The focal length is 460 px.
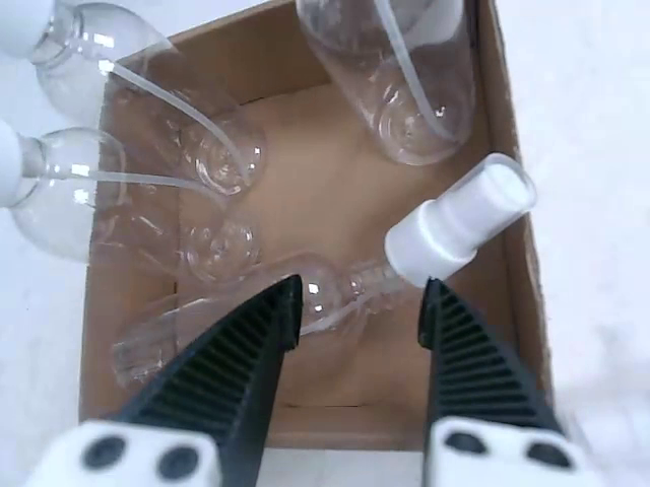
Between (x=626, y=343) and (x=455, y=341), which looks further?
(x=626, y=343)

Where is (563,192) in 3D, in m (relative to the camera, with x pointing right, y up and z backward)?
(0.092, 0.021, -0.183)

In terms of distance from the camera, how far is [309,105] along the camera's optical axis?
0.764 ft

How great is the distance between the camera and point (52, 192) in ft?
0.44

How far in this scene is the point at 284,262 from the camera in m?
0.21

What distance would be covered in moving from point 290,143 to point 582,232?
0.14m

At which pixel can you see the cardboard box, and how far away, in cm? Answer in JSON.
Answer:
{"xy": [325, 194], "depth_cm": 21.9}

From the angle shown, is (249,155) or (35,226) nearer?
(35,226)

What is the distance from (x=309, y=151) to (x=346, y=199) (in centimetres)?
3.3

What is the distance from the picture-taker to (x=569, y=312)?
0.562 feet

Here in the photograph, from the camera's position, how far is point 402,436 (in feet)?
0.47

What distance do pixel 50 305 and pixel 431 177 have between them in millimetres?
221

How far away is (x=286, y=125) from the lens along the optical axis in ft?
0.77

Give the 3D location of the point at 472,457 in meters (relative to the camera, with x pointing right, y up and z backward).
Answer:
(0.022, -0.034, -0.074)

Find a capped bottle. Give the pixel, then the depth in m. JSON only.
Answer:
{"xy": [447, 236], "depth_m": 0.148}

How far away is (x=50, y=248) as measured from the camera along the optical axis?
142 mm

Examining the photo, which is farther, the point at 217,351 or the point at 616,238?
the point at 616,238

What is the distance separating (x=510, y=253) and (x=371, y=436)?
8.4cm

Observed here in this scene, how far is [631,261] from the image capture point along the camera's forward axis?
0.17 metres
